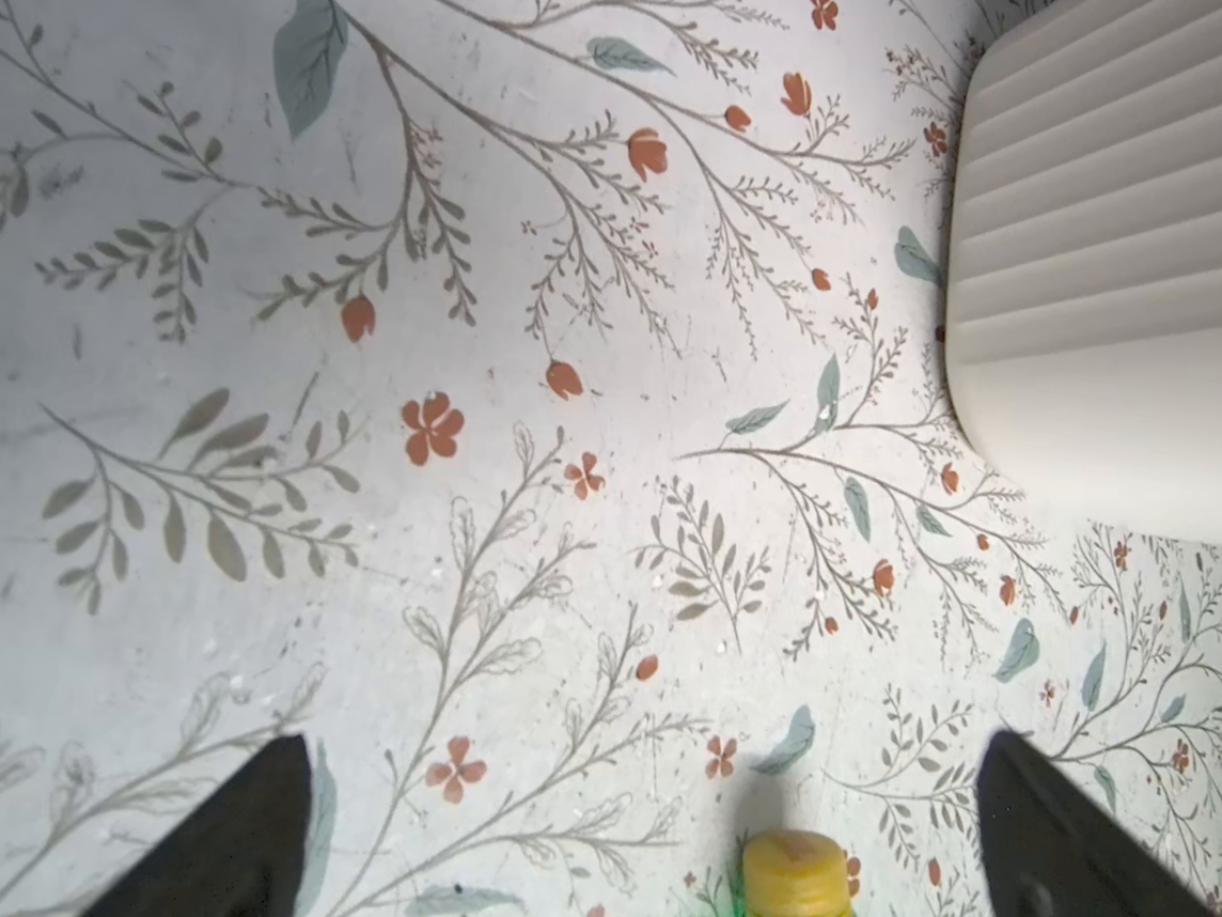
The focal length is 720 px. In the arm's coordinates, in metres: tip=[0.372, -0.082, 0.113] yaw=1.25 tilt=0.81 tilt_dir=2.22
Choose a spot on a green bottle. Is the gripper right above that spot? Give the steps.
Green bottle: at (793, 866)
Going straight down, the gripper lands at: (425, 651)
Offset right in the picture ≈ 0.102 m
Offset up in the picture ≈ -0.062 m
Picture right, in the arm's axes = (cos(yaw), sin(yaw)) = (cos(1.25), sin(1.25)) = (0.315, 0.949)
Picture up, in the arm's axes = (-sin(yaw), cos(yaw)) = (-0.949, 0.315)
Move = offset right * picture right + offset up * picture up = 0.102 * (0.315, 0.949) + (-0.062) * (-0.949, 0.315) = (0.091, 0.077) m
Target = tip + move = (0.372, -0.082) + (0.091, 0.077) = (0.463, -0.005) m
Length of the move = sqrt(0.091^2 + 0.077^2) = 0.119 m
Lined up (within 0.02 m)? 0.119 >= 0.02, so no
